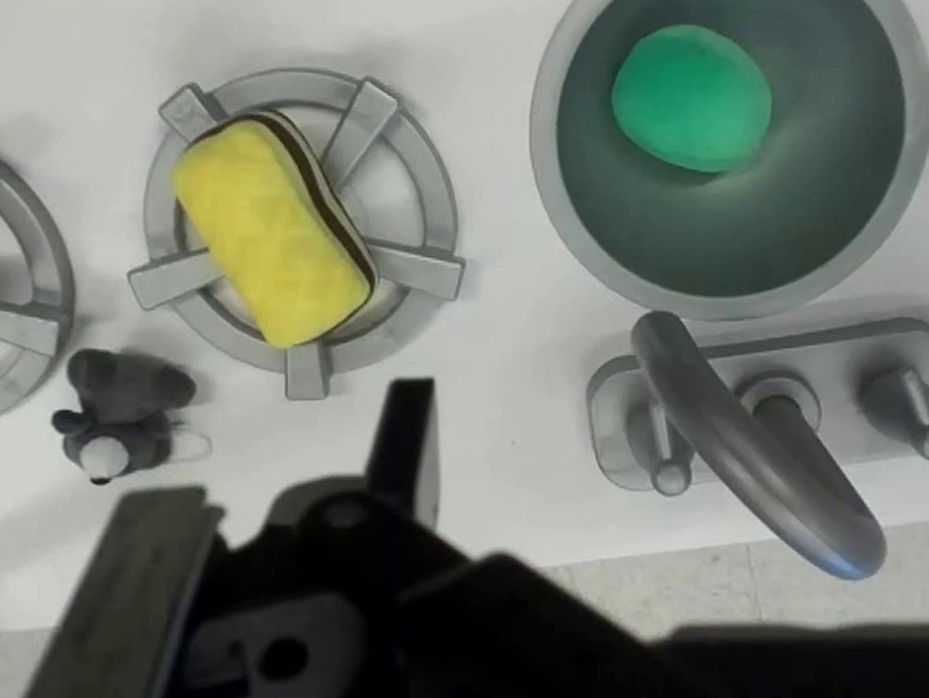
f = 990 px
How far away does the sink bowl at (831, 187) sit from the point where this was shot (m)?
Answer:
About 0.417 metres from the camera.
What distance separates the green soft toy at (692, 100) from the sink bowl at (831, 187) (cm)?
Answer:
They're about 6.9 centimetres apart.
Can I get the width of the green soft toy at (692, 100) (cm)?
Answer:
About 6.7 centimetres across.
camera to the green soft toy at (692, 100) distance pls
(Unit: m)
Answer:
Close to 0.414 metres.
